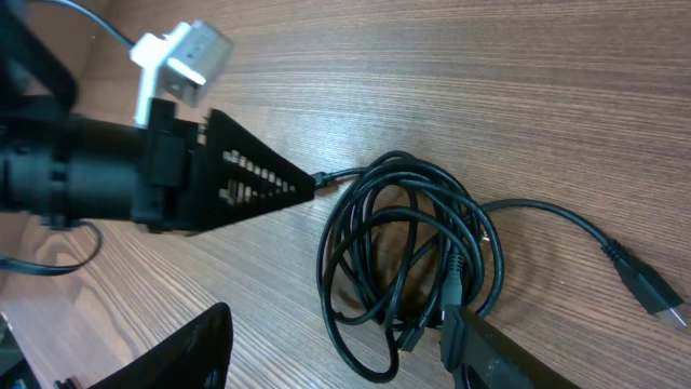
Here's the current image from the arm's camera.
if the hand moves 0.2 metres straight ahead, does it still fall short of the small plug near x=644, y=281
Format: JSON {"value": false}
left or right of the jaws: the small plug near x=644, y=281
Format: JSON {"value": "right"}
